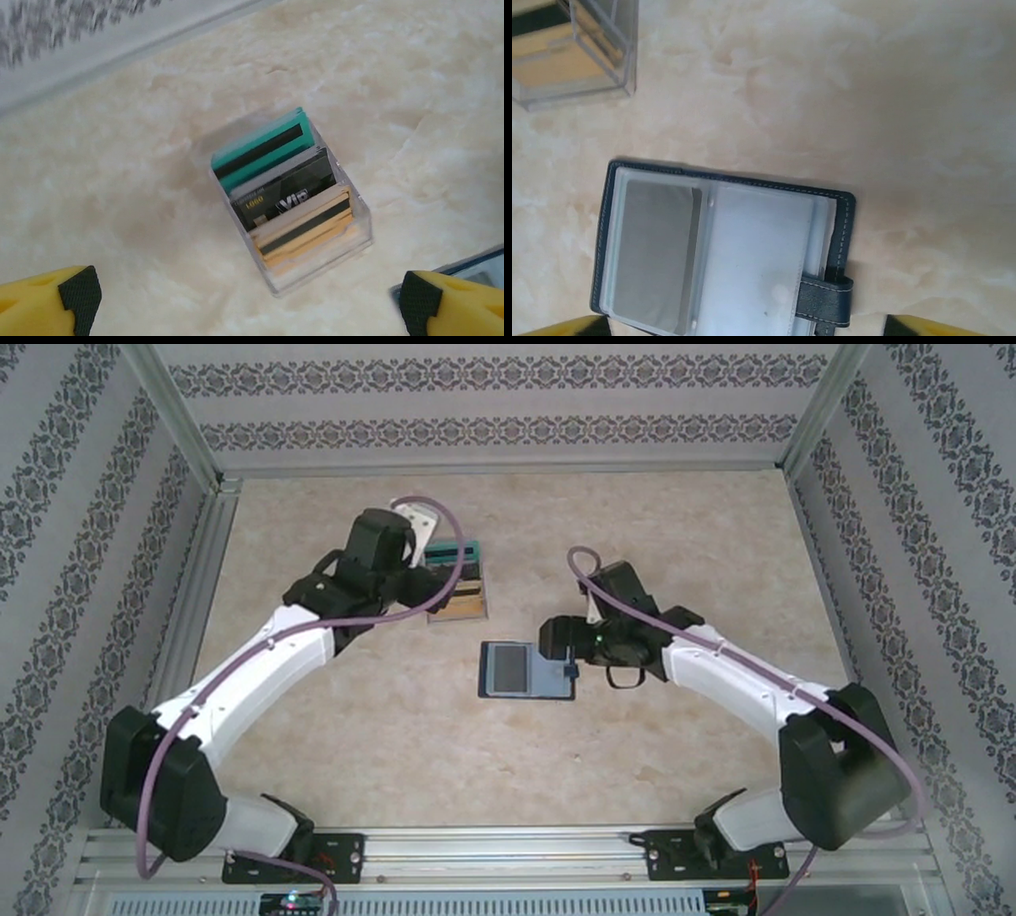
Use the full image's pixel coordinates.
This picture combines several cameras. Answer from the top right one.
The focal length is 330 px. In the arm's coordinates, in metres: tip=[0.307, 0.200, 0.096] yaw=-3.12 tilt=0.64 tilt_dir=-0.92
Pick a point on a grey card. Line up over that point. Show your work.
Grey card: at (651, 253)
Where the gripper would land: (807, 286)
Gap right in the image ~ -0.094 m
Gap up in the image ~ 0.012 m
Image right, in the arm's axes = (cos(yaw), sin(yaw)) = (cos(-3.12), sin(-3.12)) = (-1.000, -0.022)
Image up, in the arm's axes = (-sin(yaw), cos(yaw)) = (0.022, -1.000)
Move = gap right * image right + gap up * image up = -0.094 * (-1.000, -0.022) + 0.012 * (0.022, -1.000) = (0.094, -0.010) m
Target = tip + move = (0.307, 0.200) + (0.094, -0.010) = (0.401, 0.190) m
Length of the move = sqrt(0.094**2 + (-0.010)**2) = 0.095 m
Lined up to begin with (within 0.02 m)? 0.095 >= 0.02, so no
